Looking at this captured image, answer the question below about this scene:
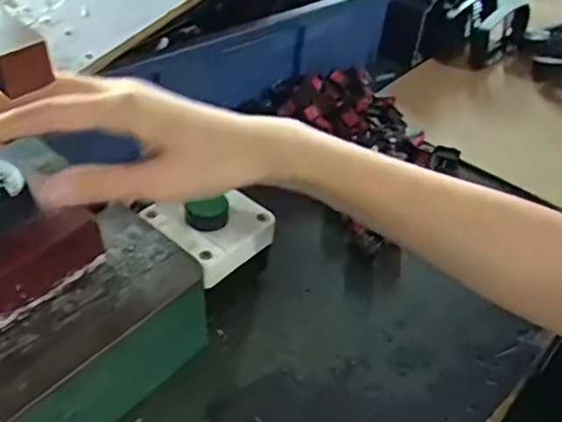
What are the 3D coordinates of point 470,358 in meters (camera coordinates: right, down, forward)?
(0.122, 0.095, 0.385)

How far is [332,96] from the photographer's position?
1.816 ft

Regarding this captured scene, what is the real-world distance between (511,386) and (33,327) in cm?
28.6

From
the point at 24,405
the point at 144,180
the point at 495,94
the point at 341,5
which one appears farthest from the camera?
the point at 495,94

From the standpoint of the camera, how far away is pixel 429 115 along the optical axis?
57.2cm

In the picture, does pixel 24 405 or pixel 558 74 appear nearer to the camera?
pixel 24 405

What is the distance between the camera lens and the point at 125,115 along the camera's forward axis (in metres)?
0.29

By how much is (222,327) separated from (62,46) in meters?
0.20

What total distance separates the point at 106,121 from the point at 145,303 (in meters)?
0.10

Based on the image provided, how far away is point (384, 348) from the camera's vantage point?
39.2 centimetres

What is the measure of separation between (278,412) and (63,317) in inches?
5.30

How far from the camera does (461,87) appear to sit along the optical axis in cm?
63.5

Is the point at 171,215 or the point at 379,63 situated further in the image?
the point at 379,63

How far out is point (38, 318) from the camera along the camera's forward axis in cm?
31.5

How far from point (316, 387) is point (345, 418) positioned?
0.03 m

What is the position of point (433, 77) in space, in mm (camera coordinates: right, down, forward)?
(144, -125, 562)

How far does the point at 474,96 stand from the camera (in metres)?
0.64

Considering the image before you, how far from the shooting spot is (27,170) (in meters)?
0.41

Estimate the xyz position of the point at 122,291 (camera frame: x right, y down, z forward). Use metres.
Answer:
(-0.088, 0.045, 0.331)

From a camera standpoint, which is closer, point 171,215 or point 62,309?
point 62,309

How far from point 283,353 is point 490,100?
0.38 meters

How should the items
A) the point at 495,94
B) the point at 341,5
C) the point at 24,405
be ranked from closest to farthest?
the point at 24,405, the point at 341,5, the point at 495,94

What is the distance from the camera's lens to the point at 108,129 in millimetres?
295
